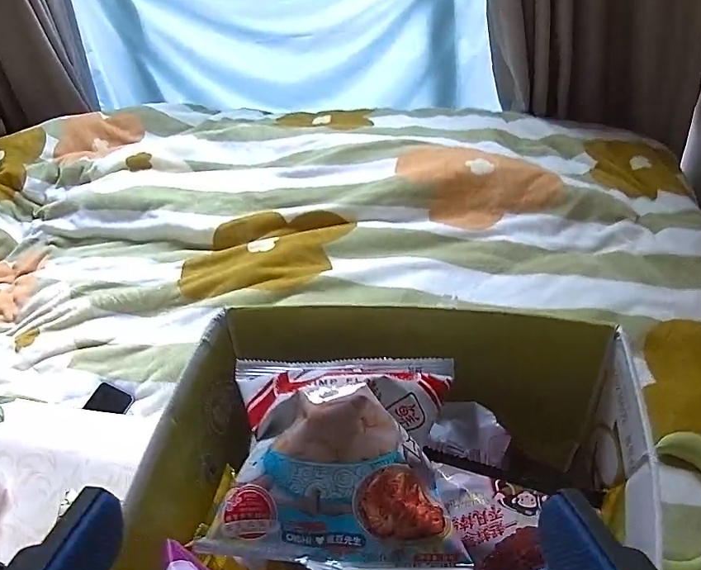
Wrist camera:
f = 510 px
depth from camera for the point at (x=627, y=87) 1134 mm
I need to know: is the shrimp packet @ (x=343, y=481) nearer the camera than the point at (x=530, y=440) is? Write 1 for yes and 0 for no. 1
Quick one: depth of the point at (x=681, y=68)? 990 mm
Find the distance between the box @ (x=168, y=440) and the camera. 258 mm
How do the point at (x=326, y=43) and the point at (x=373, y=439) compare, which is closer to the camera? the point at (x=373, y=439)
